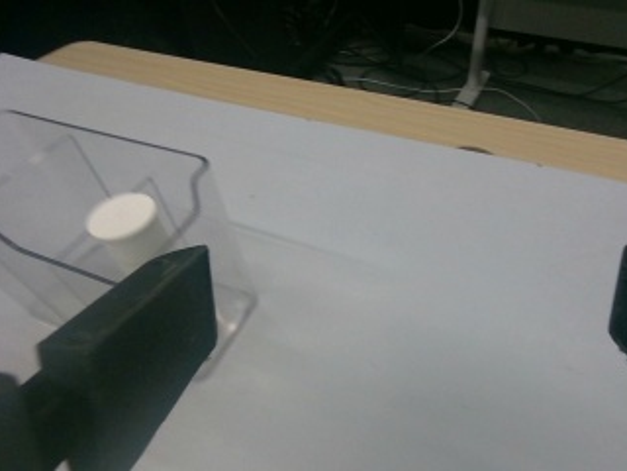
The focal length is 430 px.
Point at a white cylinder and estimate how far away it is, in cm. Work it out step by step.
Pixel: (122, 220)
Endpoints: (108, 248), (156, 205)
Size in the image = sqrt((156 - 108)**2 + (248 - 205)**2) = 64 px
Physical size ~ 2.5 cm
Depth = focal length * physical size / size in the image = 430 * 2.5 / 64 = 16.8 cm
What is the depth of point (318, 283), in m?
0.258
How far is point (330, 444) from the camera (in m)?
0.197
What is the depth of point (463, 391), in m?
0.212
